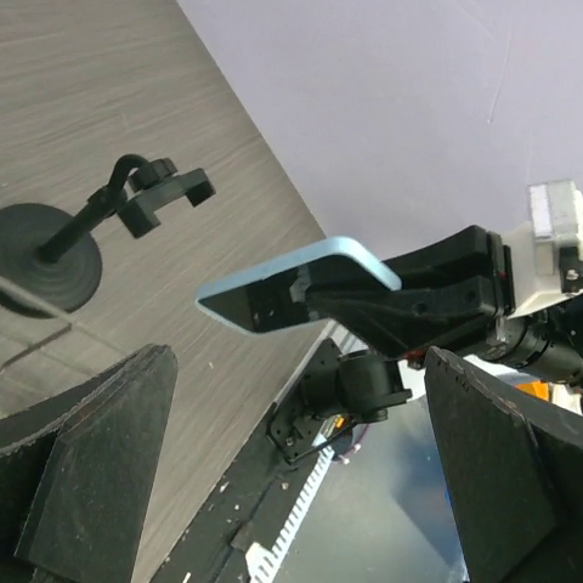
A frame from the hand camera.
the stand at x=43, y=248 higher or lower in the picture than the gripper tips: Higher.
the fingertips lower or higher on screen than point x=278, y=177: Lower.
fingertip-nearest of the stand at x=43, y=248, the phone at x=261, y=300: The phone.
